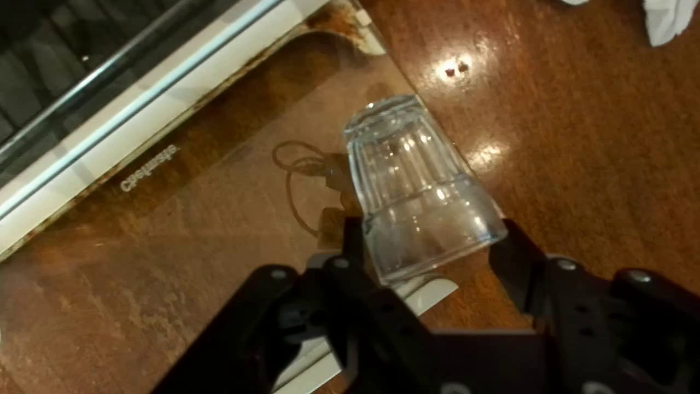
(1) How far from the camera would you say the spot at (186, 81) is?
a) 20.7 centimeters b) 62.0 centimeters c) 29.9 centimeters d) 43.0 centimeters
Solution: a
(2) Pick the nearer of the spot at (345, 235) and the spot at (45, 63).
a) the spot at (345, 235) b) the spot at (45, 63)
Solution: a
(3) Depth reading at the spot at (442, 311)?
a) 25.2 centimeters b) 39.1 centimeters c) 16.2 centimeters
Solution: a
(4) Find the distance between the spot at (256, 145) and the camera.
a) 5.1 centimeters b) 52.2 centimeters c) 11.1 centimeters d) 24.1 centimeters
Solution: d
(5) Depth estimate for the spot at (151, 365), please.
a) 25.6 centimeters b) 12.3 centimeters c) 17.7 centimeters
Solution: a
(6) Say the depth of the spot at (523, 70).
a) 11.8 centimeters b) 23.7 centimeters c) 47.7 centimeters
Solution: b
